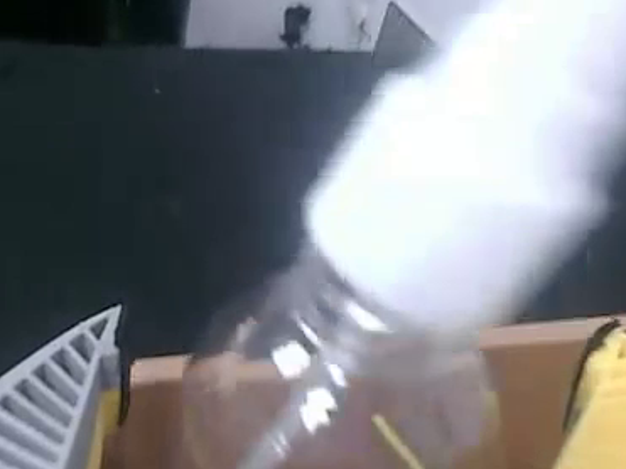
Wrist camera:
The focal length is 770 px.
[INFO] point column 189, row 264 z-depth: 25.2 cm.
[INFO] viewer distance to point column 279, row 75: 37.2 cm.
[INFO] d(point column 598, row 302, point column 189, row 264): 14.7 cm.
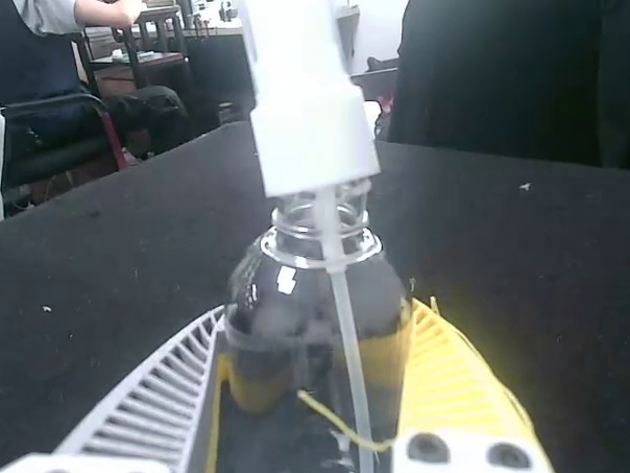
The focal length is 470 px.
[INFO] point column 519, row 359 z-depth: 21.7 cm.
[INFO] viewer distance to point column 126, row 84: 186.9 cm.
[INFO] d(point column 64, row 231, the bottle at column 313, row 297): 30.9 cm.
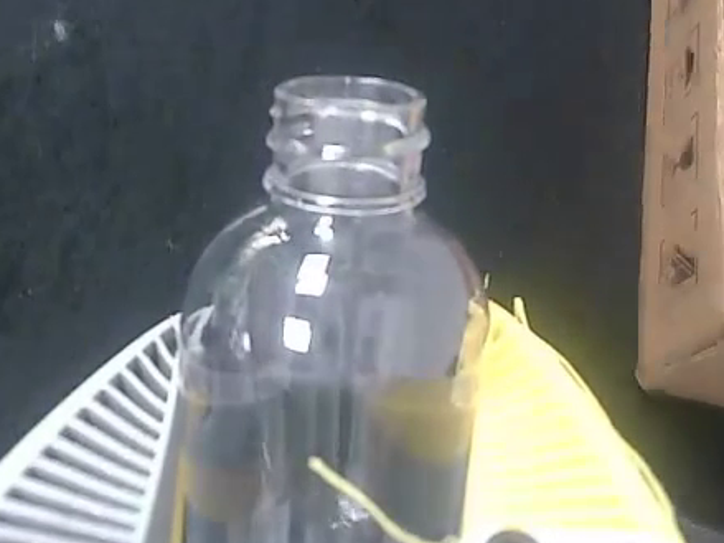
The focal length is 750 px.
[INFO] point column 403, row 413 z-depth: 9.6 cm.
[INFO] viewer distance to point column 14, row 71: 27.7 cm.
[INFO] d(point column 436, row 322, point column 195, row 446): 3.6 cm.
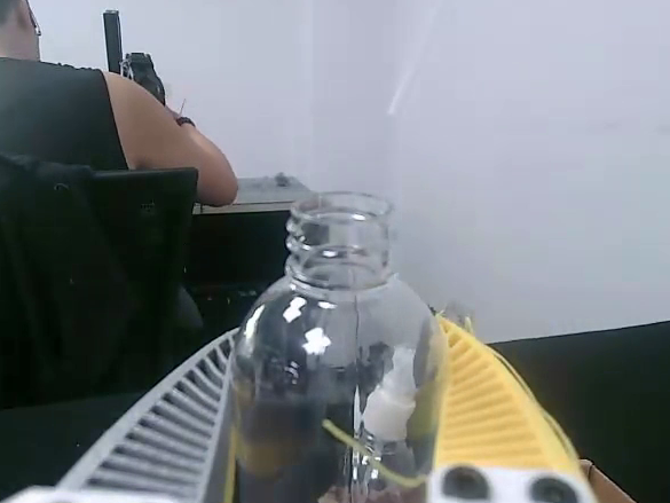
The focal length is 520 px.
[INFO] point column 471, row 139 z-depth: 126.4 cm.
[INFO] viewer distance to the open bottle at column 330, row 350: 9.3 cm.
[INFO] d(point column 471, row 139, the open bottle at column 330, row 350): 125.1 cm.
